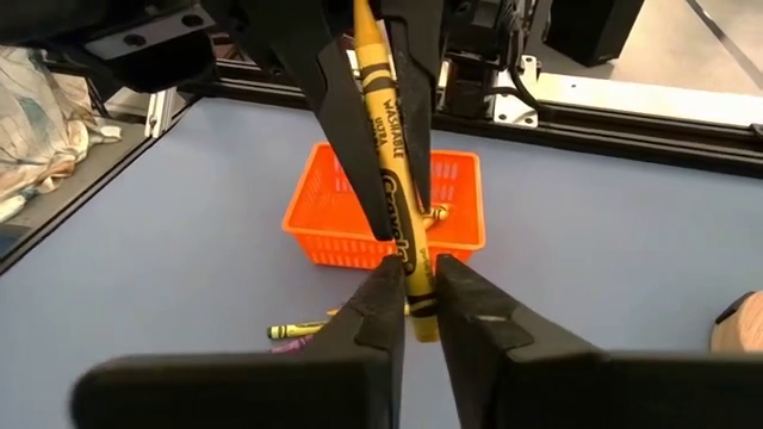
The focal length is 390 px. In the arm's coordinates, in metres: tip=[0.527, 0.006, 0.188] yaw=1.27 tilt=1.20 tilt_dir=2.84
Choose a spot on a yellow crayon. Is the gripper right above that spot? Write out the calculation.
Yellow crayon: at (372, 51)
Spot straight below the gripper: (416, 278)
Error right in the image ≈ -0.012 m
Error up in the image ≈ 0.031 m
Image right, in the arm's axes = (cos(yaw), sin(yaw)) = (cos(1.27), sin(1.27)) = (0.296, 0.955)
Image up, in the arm's axes = (-sin(yaw), cos(yaw)) = (-0.955, 0.296)
Move = error right × image right + error up × image up = -0.012 × (0.296, 0.955) + 0.031 × (-0.955, 0.296) = (-0.033, -0.002) m
Target = tip + move = (0.527, 0.006) + (-0.033, -0.002) = (0.494, 0.004) m
Distance to move = √((-0.033)² + (-0.002)²) = 0.033 m
Lined up (within 0.02 m)? 0.033 ≥ 0.02, so no
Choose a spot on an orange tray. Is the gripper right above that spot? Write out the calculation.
Orange tray: at (324, 219)
Spot straight below the gripper: (416, 278)
Error right in the image ≈ -0.061 m
Error up in the image ≈ 0.203 m
Image right, in the arm's axes = (cos(yaw), sin(yaw)) = (cos(1.27), sin(1.27)) = (0.296, 0.955)
Image up, in the arm's axes = (-sin(yaw), cos(yaw)) = (-0.955, 0.296)
Move = error right × image right + error up × image up = -0.061 × (0.296, 0.955) + 0.203 × (-0.955, 0.296) = (-0.212, 0.002) m
Target = tip + move = (0.527, 0.006) + (-0.212, 0.002) = (0.315, 0.008) m
Distance to move = √((-0.212)² + 0.002²) = 0.212 m
Lined up (within 0.02 m)? 0.212 ≥ 0.02, so no
